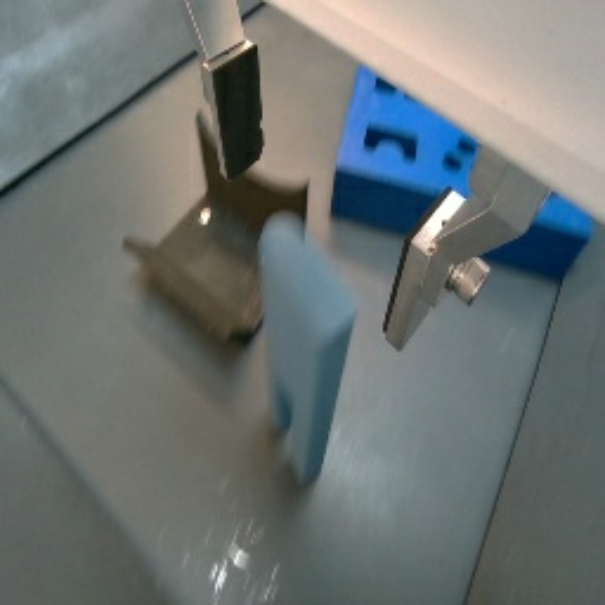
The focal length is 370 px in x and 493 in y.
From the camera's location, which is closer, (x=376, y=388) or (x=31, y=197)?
(x=376, y=388)

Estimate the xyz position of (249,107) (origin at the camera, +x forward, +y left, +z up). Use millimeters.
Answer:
(141, 18, 56)

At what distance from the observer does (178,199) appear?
38.8cm

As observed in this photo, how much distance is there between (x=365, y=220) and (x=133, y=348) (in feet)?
0.775

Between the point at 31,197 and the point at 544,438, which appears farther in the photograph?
the point at 31,197

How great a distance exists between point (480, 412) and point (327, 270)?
20.7 centimetres

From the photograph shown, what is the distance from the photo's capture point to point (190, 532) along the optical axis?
0.250 m

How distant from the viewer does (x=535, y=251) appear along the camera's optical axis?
34.0 centimetres

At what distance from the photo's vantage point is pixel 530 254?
34.4 cm

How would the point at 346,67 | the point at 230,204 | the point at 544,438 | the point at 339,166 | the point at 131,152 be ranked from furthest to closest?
1. the point at 346,67
2. the point at 131,152
3. the point at 230,204
4. the point at 339,166
5. the point at 544,438

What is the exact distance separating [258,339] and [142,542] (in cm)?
14.0

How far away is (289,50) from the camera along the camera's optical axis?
1.719 feet

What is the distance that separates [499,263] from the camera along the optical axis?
36.0cm

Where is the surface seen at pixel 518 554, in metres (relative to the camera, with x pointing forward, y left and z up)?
(0.229, -0.140, -0.119)

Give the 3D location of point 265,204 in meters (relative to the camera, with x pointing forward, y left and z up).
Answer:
(0.333, 0.027, 0.066)

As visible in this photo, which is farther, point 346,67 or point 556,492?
point 346,67

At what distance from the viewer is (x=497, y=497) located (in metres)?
0.265

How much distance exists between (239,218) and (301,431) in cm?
20.0

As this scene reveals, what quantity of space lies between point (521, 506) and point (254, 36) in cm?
53.6

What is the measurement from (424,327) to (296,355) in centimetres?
18.8

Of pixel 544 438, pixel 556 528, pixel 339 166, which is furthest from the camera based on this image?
pixel 339 166

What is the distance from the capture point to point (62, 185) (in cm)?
39.2

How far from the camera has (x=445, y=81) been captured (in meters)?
0.073
